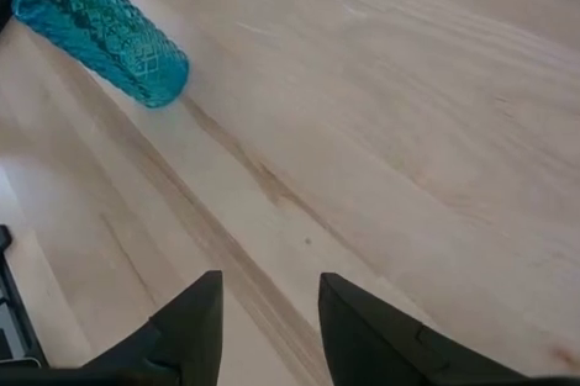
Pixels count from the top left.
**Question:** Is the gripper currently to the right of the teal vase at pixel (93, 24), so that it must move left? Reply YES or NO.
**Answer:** YES

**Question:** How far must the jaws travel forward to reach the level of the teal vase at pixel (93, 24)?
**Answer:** 17.8 centimeters

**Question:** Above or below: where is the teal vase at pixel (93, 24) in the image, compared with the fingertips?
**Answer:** above

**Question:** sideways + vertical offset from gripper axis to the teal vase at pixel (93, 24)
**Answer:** left by 10.0 centimeters; up by 8.2 centimeters

